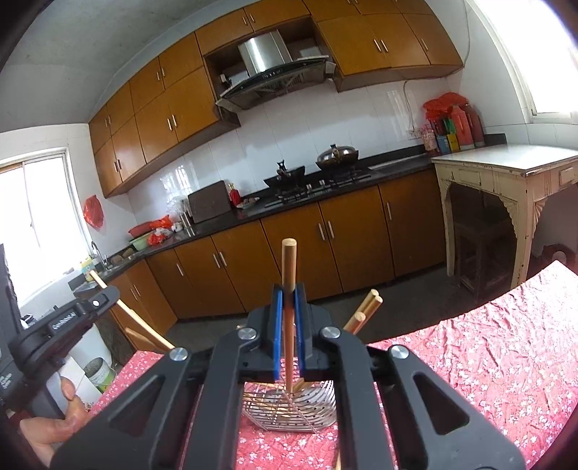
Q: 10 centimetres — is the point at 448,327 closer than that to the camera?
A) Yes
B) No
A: B) No
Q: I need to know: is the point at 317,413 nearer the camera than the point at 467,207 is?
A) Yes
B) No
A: A) Yes
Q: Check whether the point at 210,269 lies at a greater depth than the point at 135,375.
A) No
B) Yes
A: B) Yes
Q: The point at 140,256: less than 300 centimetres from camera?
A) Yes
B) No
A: A) Yes
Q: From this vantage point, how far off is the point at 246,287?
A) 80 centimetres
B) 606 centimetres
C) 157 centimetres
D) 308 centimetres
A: C) 157 centimetres
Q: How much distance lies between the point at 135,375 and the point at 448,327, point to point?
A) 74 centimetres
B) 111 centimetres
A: A) 74 centimetres
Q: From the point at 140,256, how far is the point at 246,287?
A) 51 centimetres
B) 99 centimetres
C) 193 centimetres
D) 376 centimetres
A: B) 99 centimetres
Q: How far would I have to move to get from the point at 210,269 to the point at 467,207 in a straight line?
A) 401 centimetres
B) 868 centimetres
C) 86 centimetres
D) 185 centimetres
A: D) 185 centimetres
